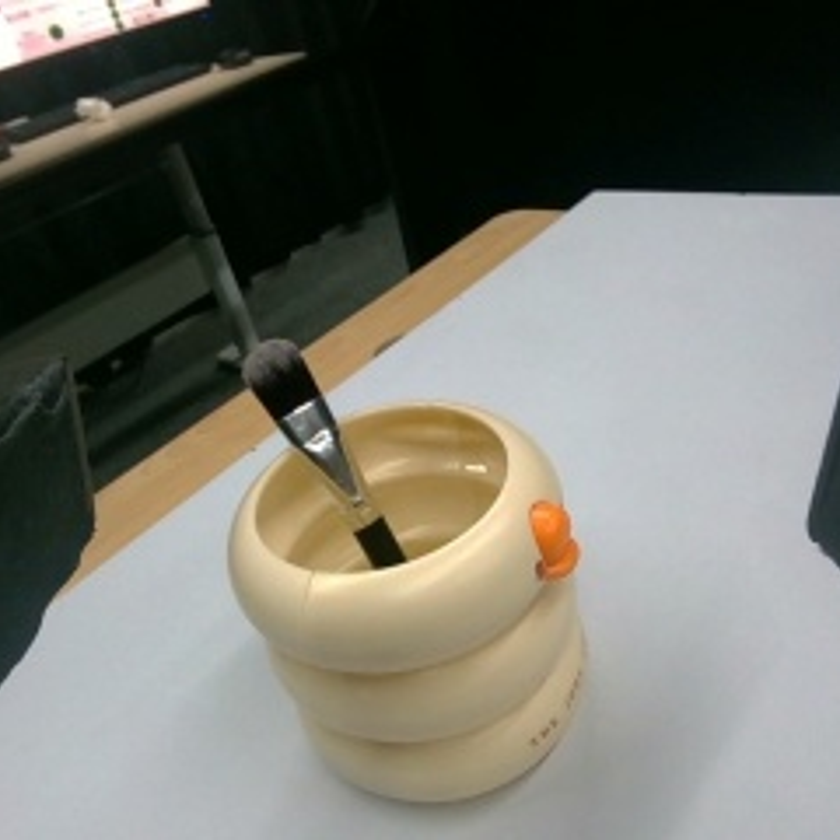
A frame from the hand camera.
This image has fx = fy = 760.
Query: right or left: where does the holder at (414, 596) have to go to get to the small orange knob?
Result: right
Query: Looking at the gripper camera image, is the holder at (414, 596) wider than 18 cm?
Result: no
